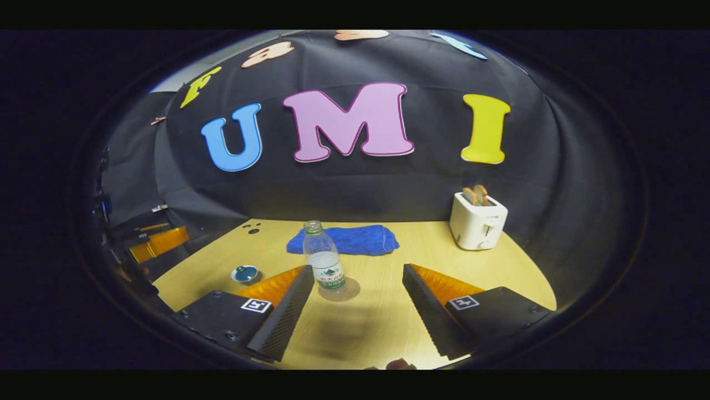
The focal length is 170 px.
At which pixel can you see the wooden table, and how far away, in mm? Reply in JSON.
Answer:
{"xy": [388, 311], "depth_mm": 280}

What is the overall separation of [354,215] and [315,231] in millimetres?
385

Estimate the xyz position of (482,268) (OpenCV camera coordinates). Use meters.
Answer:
(0.345, 0.168, 0.324)

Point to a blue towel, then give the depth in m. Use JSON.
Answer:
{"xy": [344, 240], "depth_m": 0.562}

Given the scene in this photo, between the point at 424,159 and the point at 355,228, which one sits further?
the point at 355,228

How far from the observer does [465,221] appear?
406mm

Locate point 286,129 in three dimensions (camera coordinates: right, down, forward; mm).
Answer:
(-220, -302, 435)

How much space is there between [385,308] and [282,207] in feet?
1.94

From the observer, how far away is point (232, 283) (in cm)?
35.4

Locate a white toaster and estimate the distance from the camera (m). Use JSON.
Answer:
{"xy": [477, 225], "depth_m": 0.356}

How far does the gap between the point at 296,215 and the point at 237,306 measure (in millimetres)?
662

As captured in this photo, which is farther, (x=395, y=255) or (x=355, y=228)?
(x=355, y=228)

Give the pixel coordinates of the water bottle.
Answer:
[324, 264]

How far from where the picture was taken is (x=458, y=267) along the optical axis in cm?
35.9

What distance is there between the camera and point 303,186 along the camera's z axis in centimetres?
58.2

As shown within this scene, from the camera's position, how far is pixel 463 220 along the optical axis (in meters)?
0.42

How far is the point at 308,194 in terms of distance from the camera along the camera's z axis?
604 mm

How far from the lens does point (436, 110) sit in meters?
0.34

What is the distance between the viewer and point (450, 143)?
395 mm

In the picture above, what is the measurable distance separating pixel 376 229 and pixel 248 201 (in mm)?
594

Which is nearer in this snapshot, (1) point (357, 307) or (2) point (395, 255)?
(1) point (357, 307)
